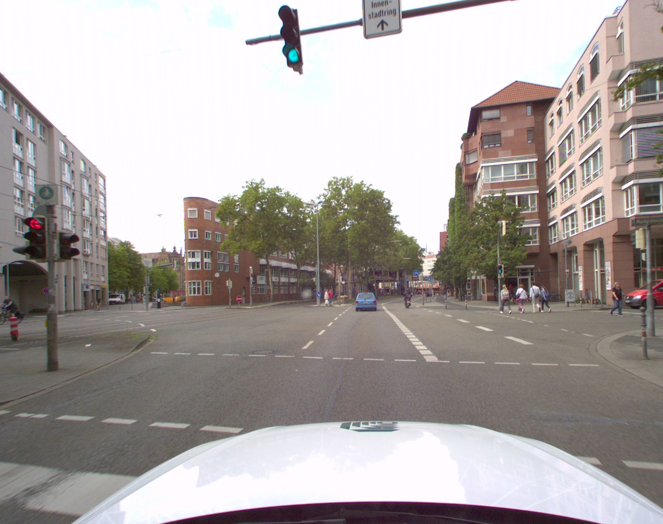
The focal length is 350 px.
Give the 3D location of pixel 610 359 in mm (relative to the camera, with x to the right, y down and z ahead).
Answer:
(5692, 1953, 6520)

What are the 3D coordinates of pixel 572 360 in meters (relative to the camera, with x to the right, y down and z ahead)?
(4.92, 1.97, 6.60)

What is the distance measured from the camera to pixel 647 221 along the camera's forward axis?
9385 millimetres

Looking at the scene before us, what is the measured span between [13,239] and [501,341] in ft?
138

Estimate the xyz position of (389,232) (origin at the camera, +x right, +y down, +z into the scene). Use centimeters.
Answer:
(816, -394, 4800)

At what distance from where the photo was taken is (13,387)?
614 cm

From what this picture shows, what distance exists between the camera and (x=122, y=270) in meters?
69.8

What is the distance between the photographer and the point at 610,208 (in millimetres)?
23187

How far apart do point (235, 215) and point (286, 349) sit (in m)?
40.8

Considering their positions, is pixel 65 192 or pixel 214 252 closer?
pixel 65 192

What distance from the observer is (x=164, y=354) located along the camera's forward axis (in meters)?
9.01

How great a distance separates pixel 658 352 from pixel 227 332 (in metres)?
12.8

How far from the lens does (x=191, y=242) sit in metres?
59.6

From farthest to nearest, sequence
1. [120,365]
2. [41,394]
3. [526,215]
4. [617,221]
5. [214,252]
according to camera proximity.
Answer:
1. [214,252]
2. [526,215]
3. [617,221]
4. [120,365]
5. [41,394]

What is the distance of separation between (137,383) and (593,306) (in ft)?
89.4

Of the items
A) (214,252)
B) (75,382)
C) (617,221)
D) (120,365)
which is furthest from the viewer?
(214,252)

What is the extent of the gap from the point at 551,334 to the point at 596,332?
1.44m

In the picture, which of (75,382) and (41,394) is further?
(75,382)

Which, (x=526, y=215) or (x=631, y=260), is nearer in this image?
(x=631, y=260)

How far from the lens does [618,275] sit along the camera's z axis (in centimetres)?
2218

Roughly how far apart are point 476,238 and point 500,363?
31.3 meters

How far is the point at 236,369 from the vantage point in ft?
22.6

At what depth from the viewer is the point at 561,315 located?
16063 millimetres
